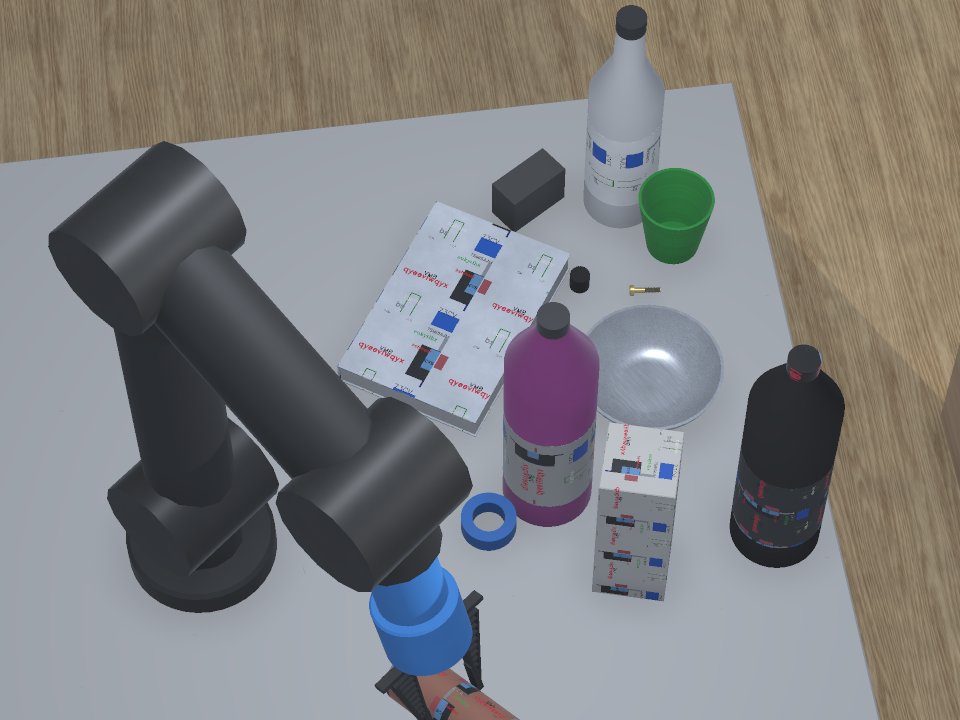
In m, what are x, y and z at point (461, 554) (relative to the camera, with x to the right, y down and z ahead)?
(-0.018, 0.189, 2.763)

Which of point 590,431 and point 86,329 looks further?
point 86,329

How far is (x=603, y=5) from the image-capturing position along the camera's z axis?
13.605ft

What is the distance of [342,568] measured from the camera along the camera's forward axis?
7.582 ft

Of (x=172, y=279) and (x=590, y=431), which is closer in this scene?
(x=172, y=279)

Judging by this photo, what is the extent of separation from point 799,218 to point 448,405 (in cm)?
124.3

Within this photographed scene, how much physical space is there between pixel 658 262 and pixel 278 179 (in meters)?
0.412

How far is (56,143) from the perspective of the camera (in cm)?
401.6

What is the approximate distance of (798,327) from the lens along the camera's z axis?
384.9 cm

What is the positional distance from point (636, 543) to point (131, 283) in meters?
0.621

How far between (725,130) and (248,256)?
0.528 m

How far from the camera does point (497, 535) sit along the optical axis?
275.2 cm

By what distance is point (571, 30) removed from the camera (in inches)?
162.29

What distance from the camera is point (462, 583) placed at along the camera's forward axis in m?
2.746

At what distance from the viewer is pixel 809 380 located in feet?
8.261

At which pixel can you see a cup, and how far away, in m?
[675,213], 2.958 m

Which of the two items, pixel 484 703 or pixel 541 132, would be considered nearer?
pixel 484 703

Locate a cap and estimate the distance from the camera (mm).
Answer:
[579, 279], 2909 mm

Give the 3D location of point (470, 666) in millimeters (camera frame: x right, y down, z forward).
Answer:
(-9, 274, 2541)
